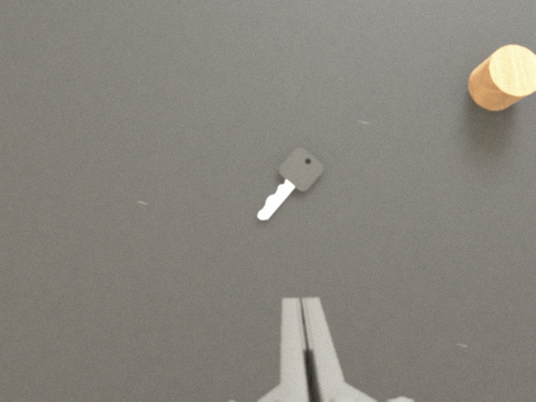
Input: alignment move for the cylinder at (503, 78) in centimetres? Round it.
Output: right by 14 centimetres, up by 9 centimetres
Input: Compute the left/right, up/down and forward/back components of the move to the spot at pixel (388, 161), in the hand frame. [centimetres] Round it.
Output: right by 7 centimetres, up by 3 centimetres, forward by 13 centimetres
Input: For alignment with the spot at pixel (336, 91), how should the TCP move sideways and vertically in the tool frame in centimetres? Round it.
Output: right by 4 centimetres, up by 8 centimetres
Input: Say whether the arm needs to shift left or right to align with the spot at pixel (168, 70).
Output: left
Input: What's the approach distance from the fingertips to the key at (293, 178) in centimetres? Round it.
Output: around 12 centimetres
